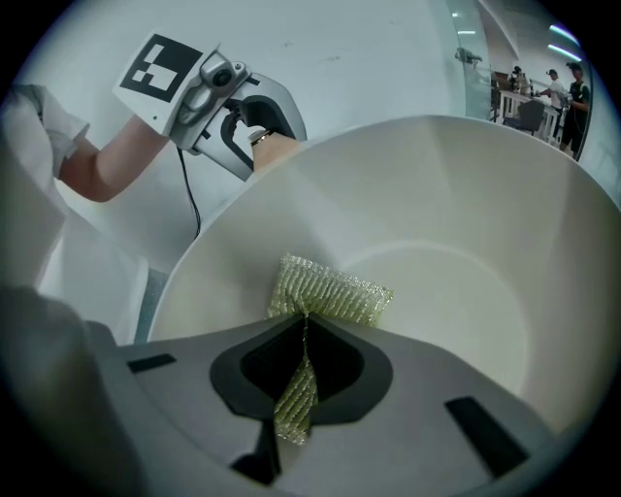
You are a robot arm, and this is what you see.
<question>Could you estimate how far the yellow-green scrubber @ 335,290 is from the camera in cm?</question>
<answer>around 11.4 cm</answer>
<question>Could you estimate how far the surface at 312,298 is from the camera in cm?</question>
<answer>around 11.5 cm</answer>
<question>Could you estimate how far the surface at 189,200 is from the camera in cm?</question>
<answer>around 40.0 cm</answer>
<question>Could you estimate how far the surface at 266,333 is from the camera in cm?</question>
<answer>around 7.7 cm</answer>
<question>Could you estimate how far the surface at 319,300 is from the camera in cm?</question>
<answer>around 11.4 cm</answer>
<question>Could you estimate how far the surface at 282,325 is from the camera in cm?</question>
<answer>around 8.8 cm</answer>
